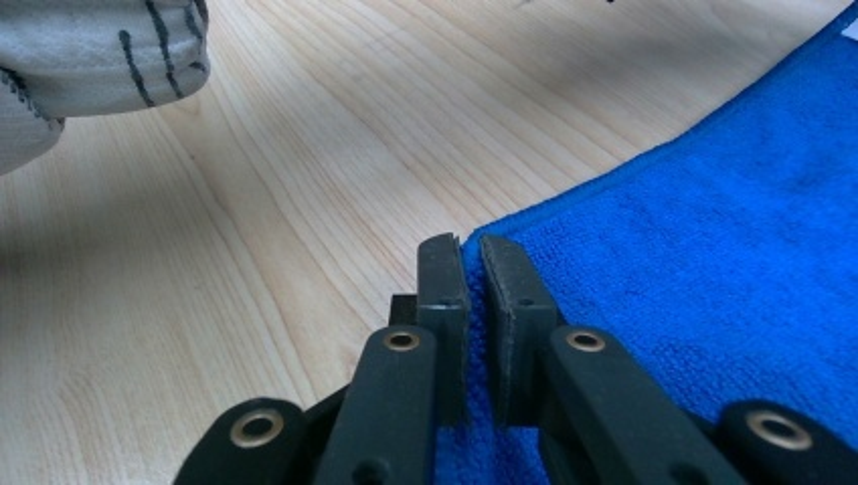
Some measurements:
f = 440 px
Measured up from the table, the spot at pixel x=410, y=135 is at 0 centimeters.
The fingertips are 3 centimeters off the table.
